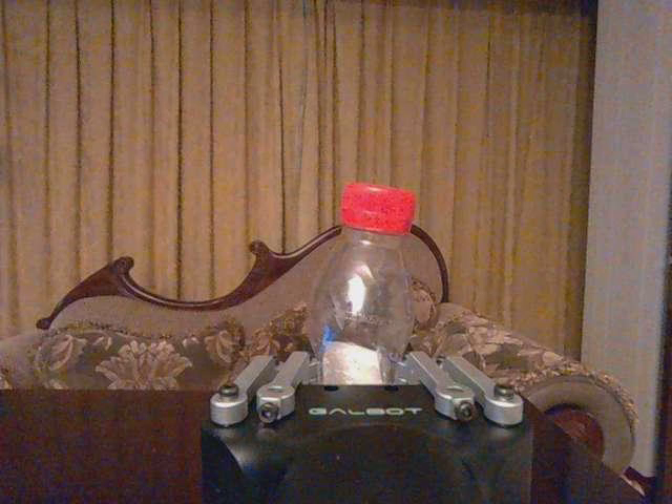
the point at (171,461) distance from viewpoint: 0.4 metres.
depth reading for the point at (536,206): 2.3 metres.
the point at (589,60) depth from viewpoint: 2.3 metres.
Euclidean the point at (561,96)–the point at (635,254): 1.1 metres.
